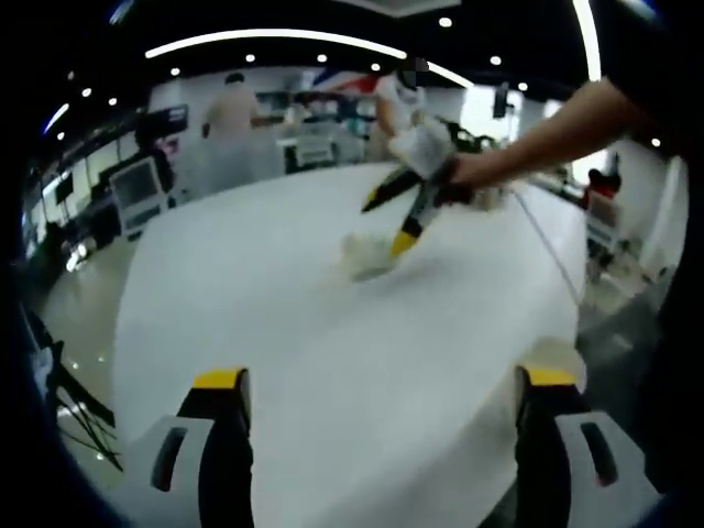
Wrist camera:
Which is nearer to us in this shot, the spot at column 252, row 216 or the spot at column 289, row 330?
the spot at column 289, row 330
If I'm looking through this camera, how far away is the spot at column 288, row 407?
roughly 8.4 inches
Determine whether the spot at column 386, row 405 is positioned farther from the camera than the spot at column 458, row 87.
no
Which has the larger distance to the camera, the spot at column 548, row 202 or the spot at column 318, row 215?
the spot at column 548, row 202
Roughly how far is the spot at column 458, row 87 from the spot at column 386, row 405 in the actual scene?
roughly 256.0 inches
